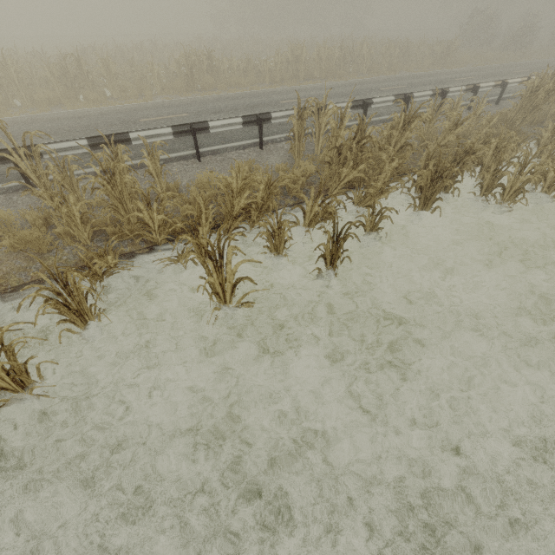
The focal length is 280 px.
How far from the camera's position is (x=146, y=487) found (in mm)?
3100

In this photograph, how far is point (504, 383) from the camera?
157 inches

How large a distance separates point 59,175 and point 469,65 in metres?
30.8

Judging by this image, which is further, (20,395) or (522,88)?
(522,88)

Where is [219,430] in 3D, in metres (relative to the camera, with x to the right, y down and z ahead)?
(-0.74, 1.96, 3.55)

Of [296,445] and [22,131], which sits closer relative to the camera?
[296,445]

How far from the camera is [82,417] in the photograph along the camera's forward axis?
11.9 feet

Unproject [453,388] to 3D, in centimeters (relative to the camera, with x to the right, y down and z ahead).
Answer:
(250, 158, 395)

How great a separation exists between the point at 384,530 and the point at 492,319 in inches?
149

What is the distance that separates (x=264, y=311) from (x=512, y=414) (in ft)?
12.5

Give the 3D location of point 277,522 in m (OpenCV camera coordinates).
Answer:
(0.00, 2.57, 2.91)

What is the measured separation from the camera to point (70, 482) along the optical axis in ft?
10.2

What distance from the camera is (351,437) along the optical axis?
3494mm

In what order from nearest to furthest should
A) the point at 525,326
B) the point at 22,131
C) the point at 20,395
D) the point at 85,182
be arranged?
the point at 20,395, the point at 525,326, the point at 85,182, the point at 22,131

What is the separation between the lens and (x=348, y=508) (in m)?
2.99

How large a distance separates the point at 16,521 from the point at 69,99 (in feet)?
54.7

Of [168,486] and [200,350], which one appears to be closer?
[168,486]

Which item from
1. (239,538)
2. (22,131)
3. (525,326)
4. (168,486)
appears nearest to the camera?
(239,538)

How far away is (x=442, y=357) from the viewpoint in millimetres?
4301

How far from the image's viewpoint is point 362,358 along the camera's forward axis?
429 cm

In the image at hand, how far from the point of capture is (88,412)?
3.66 m

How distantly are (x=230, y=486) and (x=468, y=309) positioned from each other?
475 cm
